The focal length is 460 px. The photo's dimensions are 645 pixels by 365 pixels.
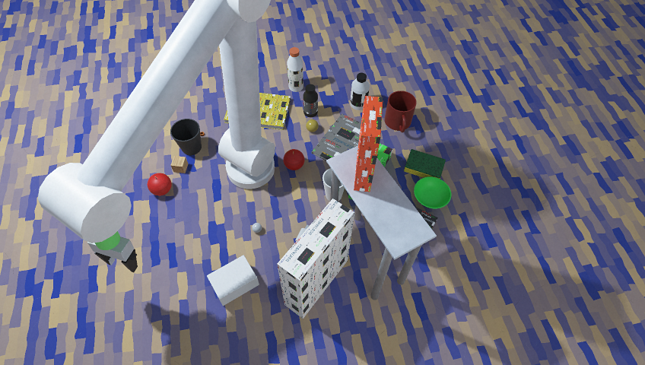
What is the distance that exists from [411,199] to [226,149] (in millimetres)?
539

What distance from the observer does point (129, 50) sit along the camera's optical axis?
1.631m

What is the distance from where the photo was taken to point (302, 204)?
1.303 metres

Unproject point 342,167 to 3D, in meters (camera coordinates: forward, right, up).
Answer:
(0.999, 0.044, 0.032)

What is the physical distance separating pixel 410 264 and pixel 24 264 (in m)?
0.990

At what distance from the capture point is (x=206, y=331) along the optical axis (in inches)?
43.76

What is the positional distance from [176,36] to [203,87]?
2.306 ft

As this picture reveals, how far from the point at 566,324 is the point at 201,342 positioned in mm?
893

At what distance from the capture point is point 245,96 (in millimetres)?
1074

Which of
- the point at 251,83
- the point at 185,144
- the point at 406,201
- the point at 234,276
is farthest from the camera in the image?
the point at 185,144

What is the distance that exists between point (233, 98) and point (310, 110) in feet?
1.330

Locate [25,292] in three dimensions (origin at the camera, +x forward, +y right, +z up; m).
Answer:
(1.158, -0.749, -0.277)

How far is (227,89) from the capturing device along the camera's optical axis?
1.071m

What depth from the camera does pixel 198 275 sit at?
3.895 feet

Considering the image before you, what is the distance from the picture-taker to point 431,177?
1326 millimetres

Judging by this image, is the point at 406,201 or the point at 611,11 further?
the point at 611,11

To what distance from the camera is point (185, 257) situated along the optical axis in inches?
47.79

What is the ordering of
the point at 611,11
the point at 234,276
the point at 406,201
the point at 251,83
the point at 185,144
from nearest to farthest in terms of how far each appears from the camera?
the point at 406,201 < the point at 251,83 < the point at 234,276 < the point at 185,144 < the point at 611,11

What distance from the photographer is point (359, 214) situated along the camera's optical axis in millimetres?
1252

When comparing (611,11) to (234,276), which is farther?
(611,11)

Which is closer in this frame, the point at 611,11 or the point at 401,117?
the point at 401,117

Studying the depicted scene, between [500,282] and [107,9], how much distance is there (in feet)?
5.486

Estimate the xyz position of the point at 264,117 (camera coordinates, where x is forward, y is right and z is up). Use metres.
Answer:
(1.452, -0.184, 0.206)
